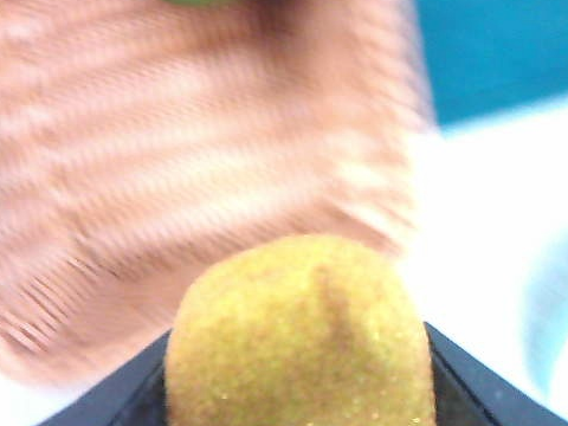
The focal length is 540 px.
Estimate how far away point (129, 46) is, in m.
0.260
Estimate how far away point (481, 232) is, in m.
0.297
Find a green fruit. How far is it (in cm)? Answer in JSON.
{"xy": [298, 363], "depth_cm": 8.9}
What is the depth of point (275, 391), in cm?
8.8
